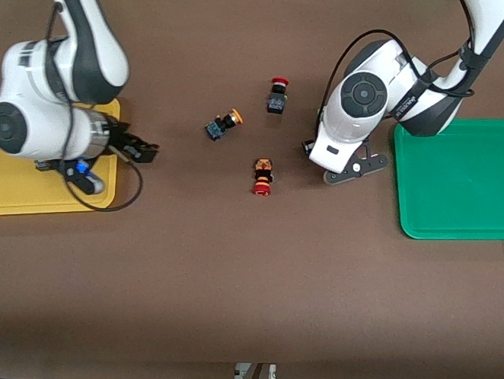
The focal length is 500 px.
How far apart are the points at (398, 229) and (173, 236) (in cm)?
47.2
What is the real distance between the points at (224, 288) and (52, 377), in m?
0.368
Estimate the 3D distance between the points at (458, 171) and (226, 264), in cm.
54.2
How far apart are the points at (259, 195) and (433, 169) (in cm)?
38.6
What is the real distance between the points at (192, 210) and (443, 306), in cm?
54.9
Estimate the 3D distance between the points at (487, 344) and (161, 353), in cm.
64.2
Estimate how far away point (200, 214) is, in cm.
106.2
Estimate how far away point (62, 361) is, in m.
0.966
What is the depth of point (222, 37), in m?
1.200
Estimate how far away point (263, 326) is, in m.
0.992
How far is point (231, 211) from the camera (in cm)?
106.5
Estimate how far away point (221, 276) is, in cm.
101.7
